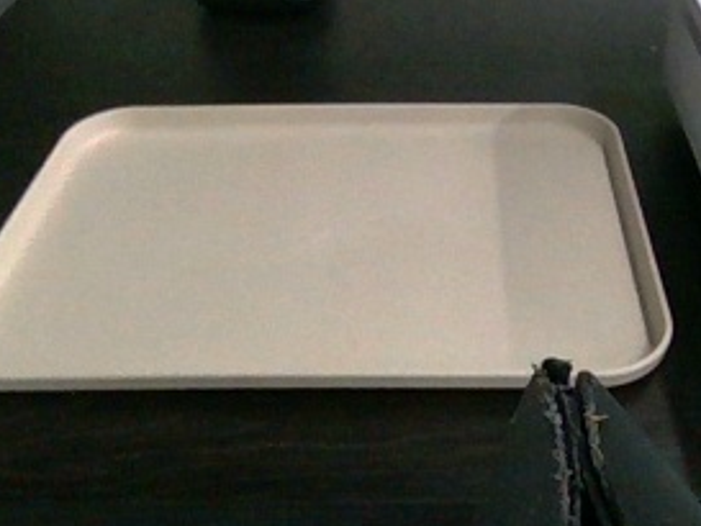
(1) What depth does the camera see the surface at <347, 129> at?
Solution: Approximately 58.3 cm
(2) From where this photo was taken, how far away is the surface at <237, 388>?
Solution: Approximately 42.9 cm
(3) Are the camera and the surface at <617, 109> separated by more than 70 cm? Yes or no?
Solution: No
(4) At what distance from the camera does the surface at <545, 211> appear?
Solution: Approximately 50.4 cm
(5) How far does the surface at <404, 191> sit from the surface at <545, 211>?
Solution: Approximately 7.4 cm
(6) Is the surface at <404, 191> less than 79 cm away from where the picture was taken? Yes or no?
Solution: Yes
